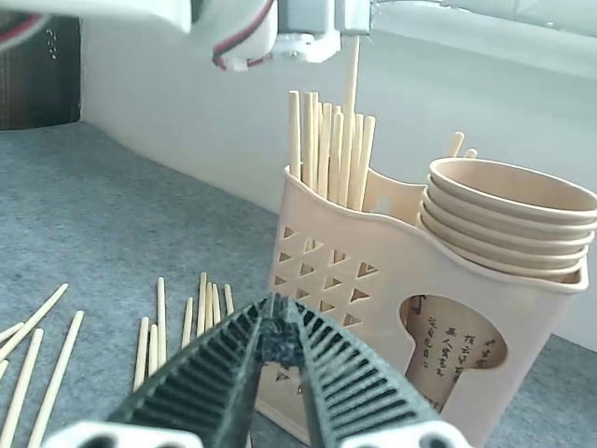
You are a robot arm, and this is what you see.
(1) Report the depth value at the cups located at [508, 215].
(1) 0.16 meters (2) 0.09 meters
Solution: 1
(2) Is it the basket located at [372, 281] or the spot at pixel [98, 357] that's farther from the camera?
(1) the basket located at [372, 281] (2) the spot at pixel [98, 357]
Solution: 2
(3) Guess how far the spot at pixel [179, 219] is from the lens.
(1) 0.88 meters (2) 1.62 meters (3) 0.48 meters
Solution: 3
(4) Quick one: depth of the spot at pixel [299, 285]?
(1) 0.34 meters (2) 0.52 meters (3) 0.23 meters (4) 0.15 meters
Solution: 3
